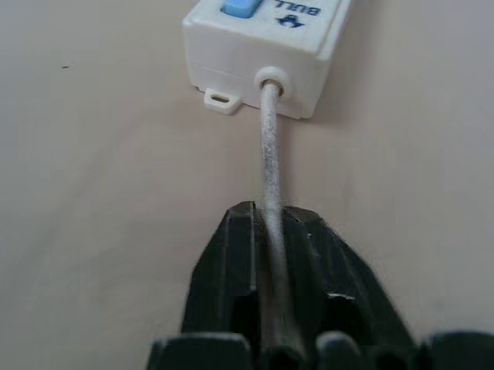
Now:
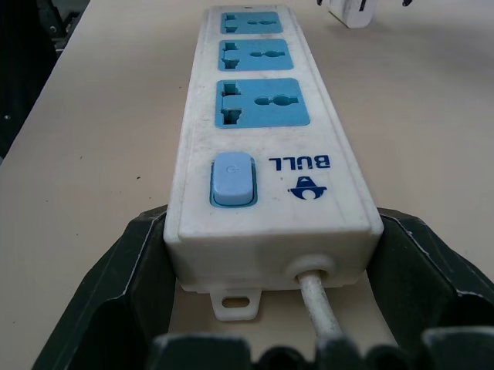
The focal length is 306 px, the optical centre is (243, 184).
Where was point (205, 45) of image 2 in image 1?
out of view
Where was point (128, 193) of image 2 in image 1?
out of view
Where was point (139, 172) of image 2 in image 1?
out of view
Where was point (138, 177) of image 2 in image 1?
out of view
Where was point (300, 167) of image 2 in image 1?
moved
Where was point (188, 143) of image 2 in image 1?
out of view
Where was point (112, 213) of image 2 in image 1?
out of view
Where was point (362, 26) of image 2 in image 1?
out of view
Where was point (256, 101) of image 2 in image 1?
out of view
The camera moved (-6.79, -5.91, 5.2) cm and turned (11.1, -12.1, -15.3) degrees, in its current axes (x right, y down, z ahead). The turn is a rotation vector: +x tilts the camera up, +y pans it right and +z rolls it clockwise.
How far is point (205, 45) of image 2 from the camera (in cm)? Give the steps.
In image 1: out of view, so can't triangulate
Depth by eye ≈ 14.2 cm
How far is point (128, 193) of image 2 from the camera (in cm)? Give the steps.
In image 1: out of view, so can't triangulate
Depth by eye ≈ 12.3 cm
